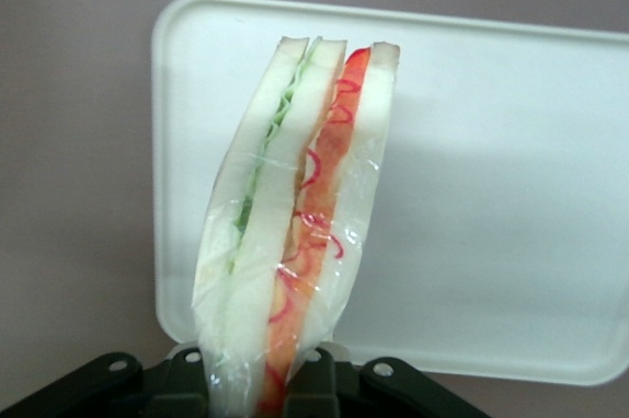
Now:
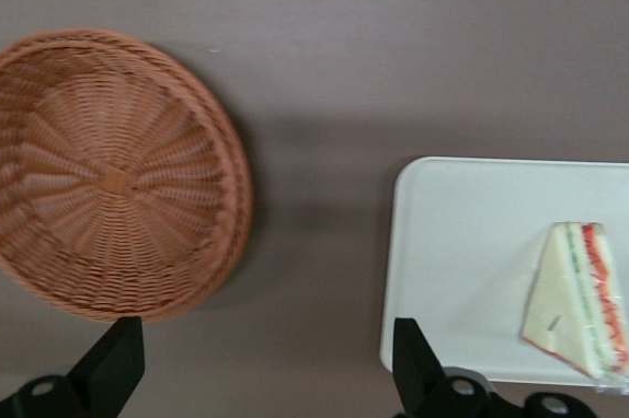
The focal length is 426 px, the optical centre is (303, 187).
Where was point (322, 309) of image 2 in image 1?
[73, 243]
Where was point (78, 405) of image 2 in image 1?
on the gripper
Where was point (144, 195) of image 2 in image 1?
out of view
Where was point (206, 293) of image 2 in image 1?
out of view
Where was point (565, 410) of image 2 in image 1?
on the gripper
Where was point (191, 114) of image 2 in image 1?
out of view
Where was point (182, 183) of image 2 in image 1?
out of view
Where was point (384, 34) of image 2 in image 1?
out of view
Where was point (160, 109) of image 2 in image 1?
out of view
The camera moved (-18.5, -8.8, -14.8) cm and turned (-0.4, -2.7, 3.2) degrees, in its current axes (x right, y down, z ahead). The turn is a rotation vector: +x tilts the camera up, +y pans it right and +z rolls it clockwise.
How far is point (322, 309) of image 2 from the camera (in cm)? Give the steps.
In image 1: (73, 243)
Lens distortion: small
Without the rotation = (73, 243) rotated by (0.4, 2.7, -3.2) degrees = (102, 251)
Shift in x = 102 − 322 = -220 px
Pixels from centre = 102 − 303 = -201 px
Depth = (focal length × move right − pixels from centre × move ahead) / shift = (426 × (-18.5) − (-201) × (-14.8)) / (-220) = (-7881 − 2974.8) / (-220) = -10855.8 / (-220) = 49.3 cm
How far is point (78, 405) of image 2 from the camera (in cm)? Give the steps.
In image 1: it moves with the camera, so can't triangulate
Estimated depth ≈ 10.1 cm
